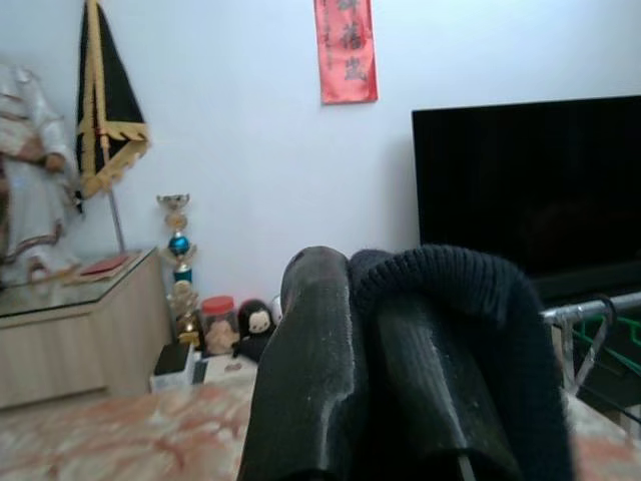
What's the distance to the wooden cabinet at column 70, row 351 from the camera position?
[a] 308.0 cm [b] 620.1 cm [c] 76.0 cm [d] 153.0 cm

c

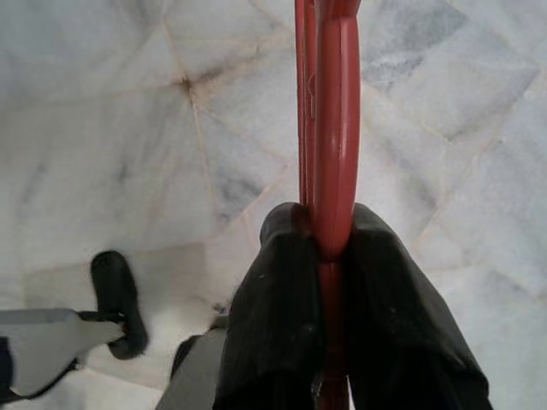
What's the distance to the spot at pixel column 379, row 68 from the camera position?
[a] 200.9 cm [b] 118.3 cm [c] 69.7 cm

c

